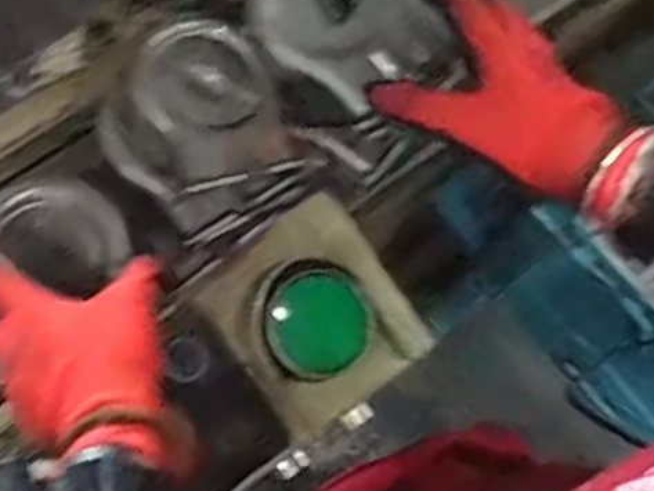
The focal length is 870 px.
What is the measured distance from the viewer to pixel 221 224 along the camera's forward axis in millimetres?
530

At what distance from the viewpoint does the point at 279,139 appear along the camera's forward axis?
555 mm

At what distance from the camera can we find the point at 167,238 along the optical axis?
55.9 cm

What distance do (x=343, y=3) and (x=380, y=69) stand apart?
0.164ft

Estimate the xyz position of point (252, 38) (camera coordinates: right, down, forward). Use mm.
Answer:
(-50, -132, 551)

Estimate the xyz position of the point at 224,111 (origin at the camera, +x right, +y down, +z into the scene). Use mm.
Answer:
(-64, -81, 524)

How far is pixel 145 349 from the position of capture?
1.348 ft

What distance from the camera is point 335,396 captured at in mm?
595

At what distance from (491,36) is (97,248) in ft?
0.804

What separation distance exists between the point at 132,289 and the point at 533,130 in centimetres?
22.2

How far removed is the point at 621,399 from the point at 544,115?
606mm

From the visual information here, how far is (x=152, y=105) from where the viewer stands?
519 millimetres

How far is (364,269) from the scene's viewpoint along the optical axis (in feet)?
1.999

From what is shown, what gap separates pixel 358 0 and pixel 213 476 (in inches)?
12.10

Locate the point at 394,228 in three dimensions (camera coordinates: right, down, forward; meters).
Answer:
(0.099, -0.026, 1.417)

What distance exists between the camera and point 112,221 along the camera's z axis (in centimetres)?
48.9

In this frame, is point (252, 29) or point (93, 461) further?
point (252, 29)

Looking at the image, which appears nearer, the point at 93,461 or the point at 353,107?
the point at 93,461

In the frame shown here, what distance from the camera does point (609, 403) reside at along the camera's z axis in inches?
40.13

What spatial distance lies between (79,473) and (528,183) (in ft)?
0.881
